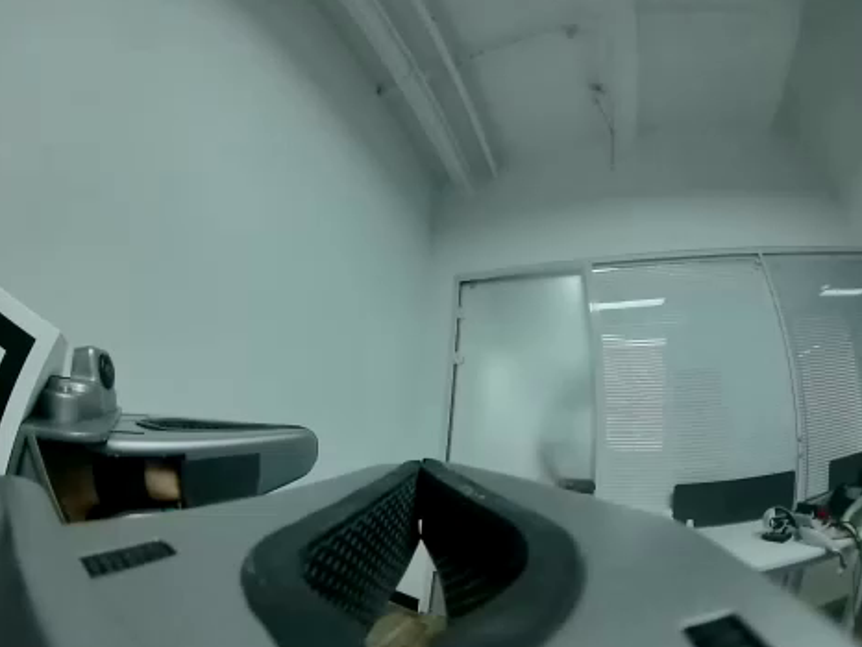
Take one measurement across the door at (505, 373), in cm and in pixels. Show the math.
Actual size: about 91.3 cm
Endpoints: (453, 370), (593, 379)
Size in pixels = sqrt((593 - 453)^2 + (379 - 370)^2) = 140 px
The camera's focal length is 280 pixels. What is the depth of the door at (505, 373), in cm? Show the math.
Distance = focal length * actual size / size in pixels = 280 * 91.3 / 140 = 182.6 cm
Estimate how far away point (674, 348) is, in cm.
133.3
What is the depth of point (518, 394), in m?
1.689
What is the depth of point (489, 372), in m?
1.827
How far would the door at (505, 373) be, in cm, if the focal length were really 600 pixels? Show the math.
Distance = focal length * actual size / size in pixels = 600 * 91.3 / 140 = 391.3 cm
